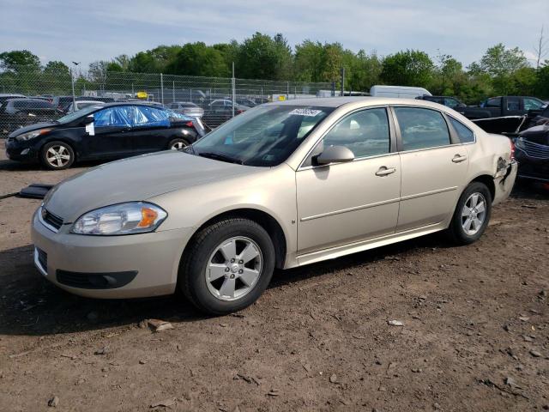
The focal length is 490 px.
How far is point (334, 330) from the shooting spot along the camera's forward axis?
3385 mm

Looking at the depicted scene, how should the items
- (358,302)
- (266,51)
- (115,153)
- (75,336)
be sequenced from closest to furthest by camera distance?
(75,336), (358,302), (115,153), (266,51)

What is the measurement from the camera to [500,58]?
51.0 m

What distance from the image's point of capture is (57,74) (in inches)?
588

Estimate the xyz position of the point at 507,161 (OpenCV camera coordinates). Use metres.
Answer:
(2.60, -0.49, 5.42)

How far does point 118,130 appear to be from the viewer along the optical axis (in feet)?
34.8

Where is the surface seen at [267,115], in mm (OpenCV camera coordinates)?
(-68, -848, 4555)

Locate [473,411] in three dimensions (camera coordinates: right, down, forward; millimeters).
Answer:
(1045, 1081, 2559)

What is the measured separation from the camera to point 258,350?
10.2ft

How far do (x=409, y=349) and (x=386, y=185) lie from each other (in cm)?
157

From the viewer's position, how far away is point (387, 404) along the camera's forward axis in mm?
2605

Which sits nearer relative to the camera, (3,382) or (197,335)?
(3,382)

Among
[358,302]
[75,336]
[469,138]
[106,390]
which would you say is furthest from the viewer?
[469,138]

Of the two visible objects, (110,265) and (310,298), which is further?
(310,298)

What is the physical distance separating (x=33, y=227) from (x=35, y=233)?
0.33ft

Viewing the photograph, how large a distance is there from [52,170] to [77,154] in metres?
0.60

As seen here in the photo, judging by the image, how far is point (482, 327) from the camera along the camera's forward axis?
346cm

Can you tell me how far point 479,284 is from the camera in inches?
167

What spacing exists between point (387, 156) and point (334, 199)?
75 cm

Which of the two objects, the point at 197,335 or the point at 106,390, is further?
the point at 197,335

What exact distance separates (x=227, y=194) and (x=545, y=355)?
2.33m

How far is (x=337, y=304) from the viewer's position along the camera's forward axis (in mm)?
3803

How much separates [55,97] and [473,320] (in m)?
15.5
